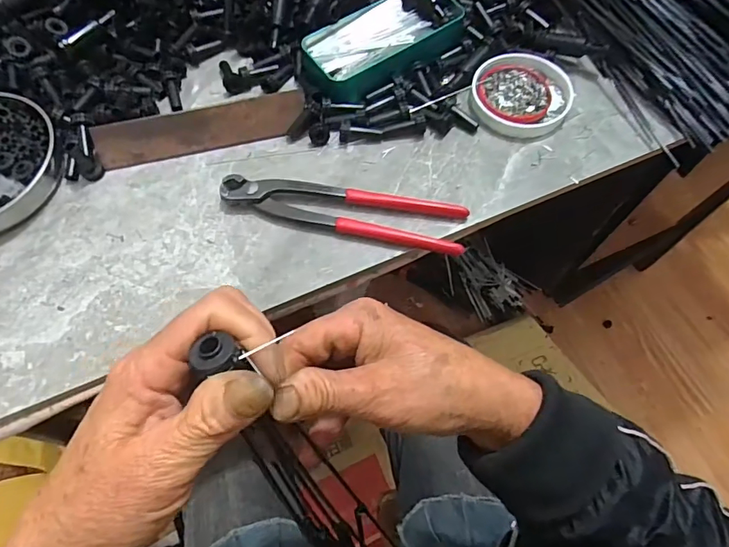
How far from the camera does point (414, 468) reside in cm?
51.3

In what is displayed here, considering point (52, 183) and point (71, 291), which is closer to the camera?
point (71, 291)

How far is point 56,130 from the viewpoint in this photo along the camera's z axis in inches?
16.12

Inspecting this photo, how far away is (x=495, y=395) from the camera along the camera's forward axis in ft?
0.772

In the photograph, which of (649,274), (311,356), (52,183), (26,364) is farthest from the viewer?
(649,274)

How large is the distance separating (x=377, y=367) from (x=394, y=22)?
14.63 inches

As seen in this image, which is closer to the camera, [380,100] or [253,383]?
[253,383]

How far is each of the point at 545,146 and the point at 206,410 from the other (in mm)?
374

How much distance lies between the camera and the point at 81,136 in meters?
0.412

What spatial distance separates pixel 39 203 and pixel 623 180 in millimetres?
792

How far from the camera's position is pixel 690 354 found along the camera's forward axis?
47.09 inches

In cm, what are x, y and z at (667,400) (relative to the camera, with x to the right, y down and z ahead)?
(73.4, 30.9, 115.1)

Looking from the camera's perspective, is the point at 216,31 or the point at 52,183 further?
the point at 216,31

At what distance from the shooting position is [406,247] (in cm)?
38.4

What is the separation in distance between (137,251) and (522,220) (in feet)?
2.813

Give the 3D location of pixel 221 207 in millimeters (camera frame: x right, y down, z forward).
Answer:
(-120, -55, 399)

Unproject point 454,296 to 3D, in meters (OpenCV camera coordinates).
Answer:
(0.231, 0.060, 1.216)

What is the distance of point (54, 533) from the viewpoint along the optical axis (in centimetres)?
17.4

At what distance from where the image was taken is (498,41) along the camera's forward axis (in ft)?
1.547

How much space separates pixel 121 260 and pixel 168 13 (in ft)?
0.887

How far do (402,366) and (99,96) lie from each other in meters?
0.381

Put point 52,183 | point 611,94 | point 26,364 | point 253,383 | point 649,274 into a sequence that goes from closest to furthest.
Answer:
point 253,383 → point 26,364 → point 52,183 → point 611,94 → point 649,274

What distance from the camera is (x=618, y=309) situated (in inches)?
50.13
